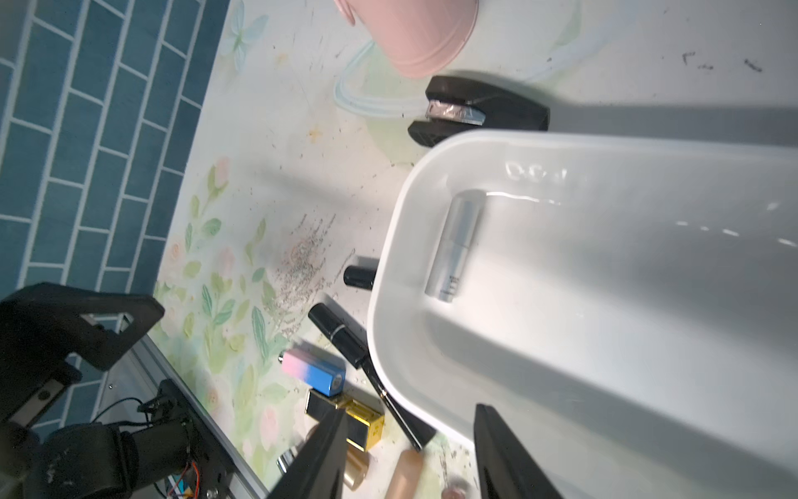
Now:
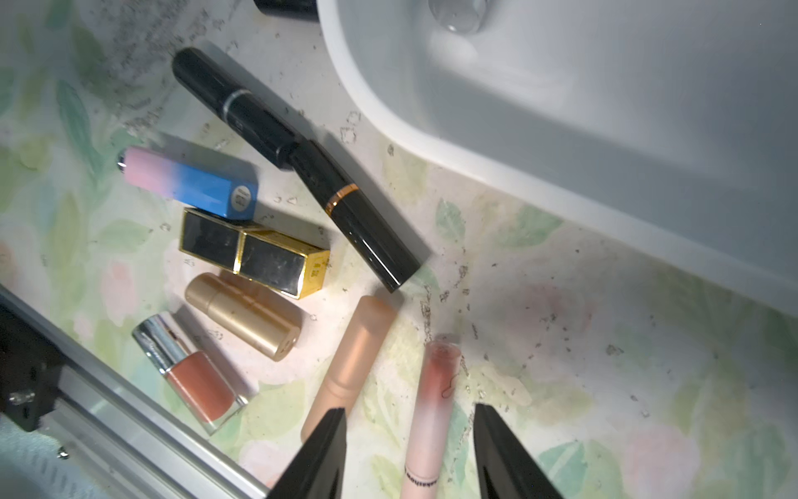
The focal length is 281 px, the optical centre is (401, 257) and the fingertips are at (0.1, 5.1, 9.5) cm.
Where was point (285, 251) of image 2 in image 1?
[358, 422]
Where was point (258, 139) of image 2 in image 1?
[346, 354]
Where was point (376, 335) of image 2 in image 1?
[411, 481]
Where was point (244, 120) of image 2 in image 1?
[340, 343]
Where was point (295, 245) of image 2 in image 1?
[364, 413]
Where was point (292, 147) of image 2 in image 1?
[363, 359]
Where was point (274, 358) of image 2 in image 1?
[352, 489]
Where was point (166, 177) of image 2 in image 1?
[301, 370]
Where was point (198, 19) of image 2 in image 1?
[320, 281]
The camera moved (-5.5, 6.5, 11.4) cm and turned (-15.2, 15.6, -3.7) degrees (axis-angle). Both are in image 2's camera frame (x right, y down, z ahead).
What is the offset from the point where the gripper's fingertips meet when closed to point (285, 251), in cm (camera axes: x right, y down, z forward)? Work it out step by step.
Match in image 1: (358, 422)
Lens distortion: small, but non-square pixels can throw off triangulation
Depth ≈ 14.1 cm
Right of the camera = (x - centre x) · depth / focal length = (285 - 401) · 14.1 / 281 = -5.8 cm
Down from the camera = (y - centre y) · depth / focal length = (251 - 257) · 14.1 / 281 = -0.3 cm
From the fingertips = (right, down, depth) - fingertips = (-5.8, -0.3, 14.1) - (0.1, 5.1, 9.5) = (-5.9, -5.4, 4.6) cm
Between the fingers? no
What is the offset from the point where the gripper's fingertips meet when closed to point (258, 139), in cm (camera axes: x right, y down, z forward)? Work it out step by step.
Match in image 1: (346, 354)
Lens distortion: small, but non-square pixels can throw off triangulation
Depth ≈ 14.1 cm
Right of the camera ≈ -7.2 cm
Down from the camera ≈ -5.5 cm
From the fingertips = (right, down, depth) - fingertips = (-7.2, -5.5, 14.1) - (0.1, 5.1, 9.5) = (-7.3, -10.6, 4.6) cm
Between the fingers? no
